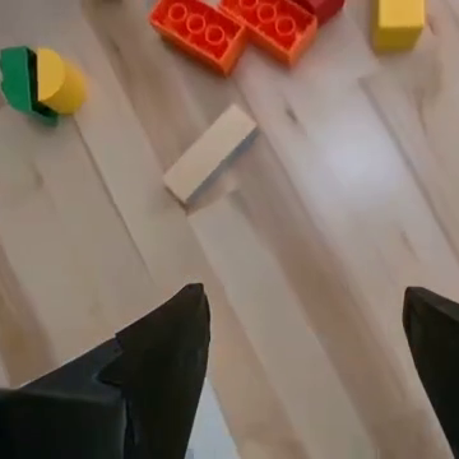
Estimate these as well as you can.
<question>Please tell me the depth of the yellow block at (63, 89) as seen from the camera. Report lengths in cm. Just the number.</question>
<answer>29.3</answer>
<question>teleop here, will the yellow block at (63, 89) fit between the pads at 1 cm open? Return a boolean.</question>
<answer>False</answer>
